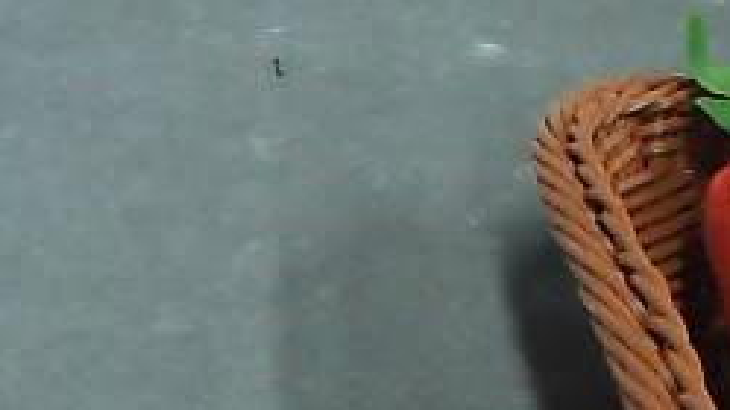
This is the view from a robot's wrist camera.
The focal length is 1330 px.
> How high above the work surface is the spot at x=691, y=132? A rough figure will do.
about 6 cm
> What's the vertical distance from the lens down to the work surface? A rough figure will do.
about 21 cm
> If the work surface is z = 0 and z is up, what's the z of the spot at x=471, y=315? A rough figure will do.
about 0 cm
